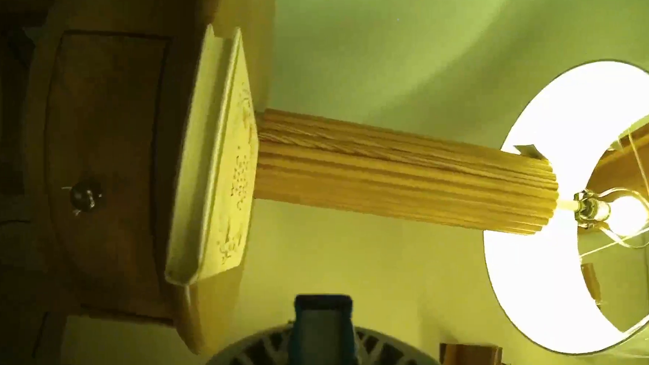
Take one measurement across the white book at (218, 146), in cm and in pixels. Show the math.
Actual size ≈ 12.7 cm
Endpoints: (202, 278), (233, 35)
Size in pixels = √((233 - 202)² + (278 - 35)²) = 245 px
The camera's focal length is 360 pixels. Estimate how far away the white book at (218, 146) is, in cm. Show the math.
Depth = focal length · actual size / size in pixels = 360 · 12.7 / 245 = 18.7 cm
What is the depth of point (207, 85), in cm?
17.4
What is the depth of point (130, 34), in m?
0.211
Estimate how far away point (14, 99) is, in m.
0.625
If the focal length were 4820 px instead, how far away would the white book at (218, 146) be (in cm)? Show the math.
Depth = focal length · actual size / size in pixels = 4820 · 12.7 / 245 = 249.9 cm
